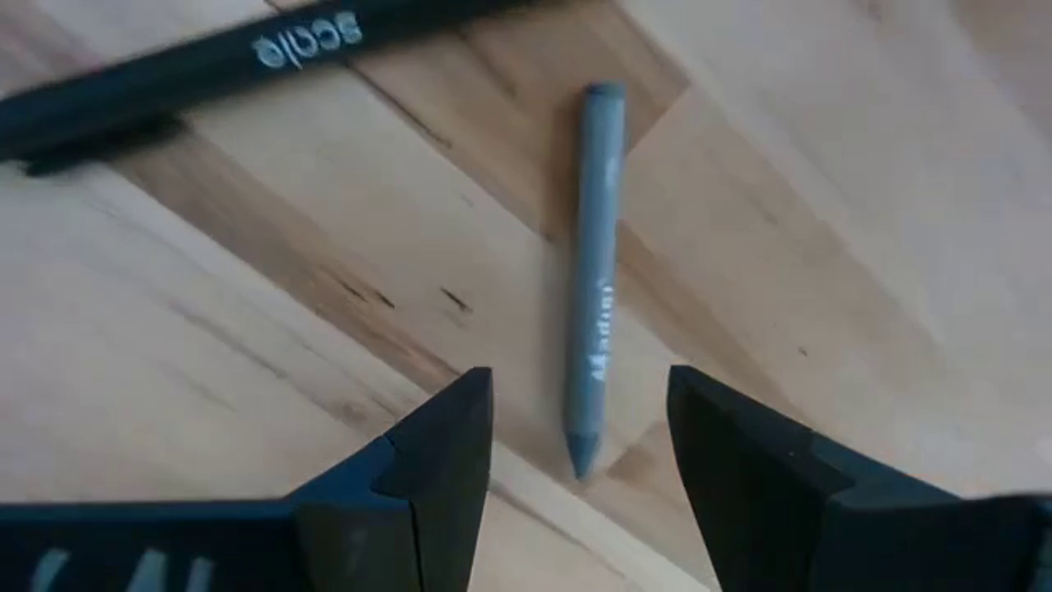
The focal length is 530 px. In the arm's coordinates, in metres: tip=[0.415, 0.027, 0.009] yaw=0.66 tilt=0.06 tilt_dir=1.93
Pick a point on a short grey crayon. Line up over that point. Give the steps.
Short grey crayon: at (589, 280)
Where the gripper would land: (583, 366)
Error right in the image ≈ 0.001 m
Error up in the image ≈ 0.019 m
Image right, in the arm's axes = (cos(yaw), sin(yaw)) = (cos(0.66), sin(0.66)) = (0.790, 0.613)
Image up, in the arm's axes = (-sin(yaw), cos(yaw)) = (-0.613, 0.790)
Move = error right × image right + error up × image up = 0.001 × (0.790, 0.613) + 0.019 × (-0.613, 0.790) = (-0.011, 0.016) m
Target = tip + move = (0.415, 0.027) + (-0.011, 0.016) = (0.404, 0.043) m
Length of the move = √((-0.011)² + 0.016²) = 0.019 m
Lined up before moving (within 0.02 m)? 0.019 < 0.02, so yes
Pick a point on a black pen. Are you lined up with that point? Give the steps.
Black pen: at (247, 63)
Where the gripper would land: (583, 366)
Error right in the image ≈ -0.061 m
Error up in the image ≈ 0.061 m
Image right, in the arm's axes = (cos(yaw), sin(yaw)) = (cos(0.66), sin(0.66)) = (0.790, 0.613)
Image up, in the arm's axes = (-sin(yaw), cos(yaw)) = (-0.613, 0.790)
Move = error right × image right + error up × image up = -0.061 × (0.790, 0.613) + 0.061 × (-0.613, 0.790) = (-0.086, 0.011) m
Target = tip + move = (0.415, 0.027) + (-0.086, 0.011) = (0.329, 0.038) m
Length of the move = √((-0.086)² + 0.011²) = 0.087 m
Lined up (within 0.02 m)? 0.087 ≥ 0.02, so no
